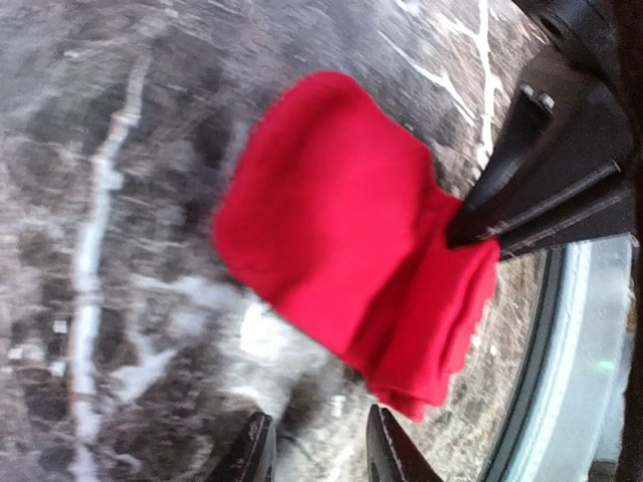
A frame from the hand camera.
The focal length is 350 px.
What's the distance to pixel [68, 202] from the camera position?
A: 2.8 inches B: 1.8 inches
A: 2.8 inches
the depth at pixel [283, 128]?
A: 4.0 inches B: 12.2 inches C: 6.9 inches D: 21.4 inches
A: 4.0 inches
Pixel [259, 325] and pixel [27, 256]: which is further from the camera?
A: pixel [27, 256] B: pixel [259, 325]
B: pixel [259, 325]
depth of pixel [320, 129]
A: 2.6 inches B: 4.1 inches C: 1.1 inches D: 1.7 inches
B: 4.1 inches
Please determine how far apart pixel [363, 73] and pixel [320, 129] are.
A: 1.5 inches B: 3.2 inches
A: 1.5 inches
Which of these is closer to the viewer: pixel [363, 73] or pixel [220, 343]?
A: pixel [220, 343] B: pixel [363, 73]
A: pixel [220, 343]
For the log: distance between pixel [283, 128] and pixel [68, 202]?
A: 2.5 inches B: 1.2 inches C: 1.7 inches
A: 2.5 inches
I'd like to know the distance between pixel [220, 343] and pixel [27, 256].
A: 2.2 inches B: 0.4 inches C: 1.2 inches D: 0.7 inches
A: 2.2 inches
